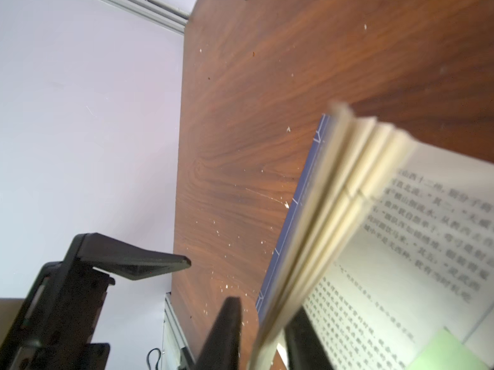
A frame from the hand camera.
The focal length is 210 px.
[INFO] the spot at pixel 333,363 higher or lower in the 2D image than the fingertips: lower
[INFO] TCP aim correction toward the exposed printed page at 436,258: 8.5 centimetres to the right, 1.0 centimetres up
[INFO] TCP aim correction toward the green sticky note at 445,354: 8.6 centimetres to the right, 2.4 centimetres down
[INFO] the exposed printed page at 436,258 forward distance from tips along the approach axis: 1.6 centimetres
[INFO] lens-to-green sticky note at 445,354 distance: 9.9 centimetres
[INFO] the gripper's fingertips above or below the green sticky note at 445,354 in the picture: above
